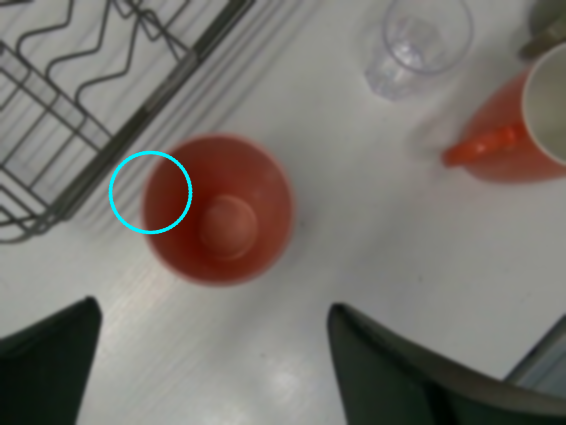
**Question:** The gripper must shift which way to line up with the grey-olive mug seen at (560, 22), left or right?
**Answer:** Right.

